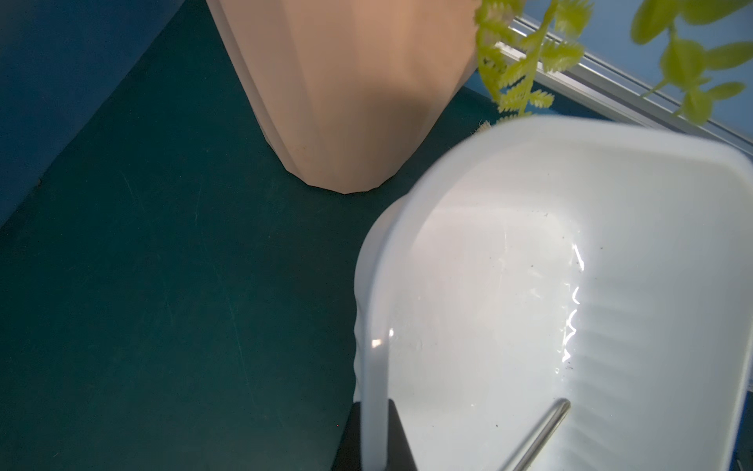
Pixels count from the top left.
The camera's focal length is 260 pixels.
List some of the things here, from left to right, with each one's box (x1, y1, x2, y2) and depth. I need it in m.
1. beige plant pot: [207, 0, 478, 193], 0.140 m
2. metal rod: [500, 16, 753, 159], 0.284 m
3. metal rod: [513, 398, 571, 471], 0.160 m

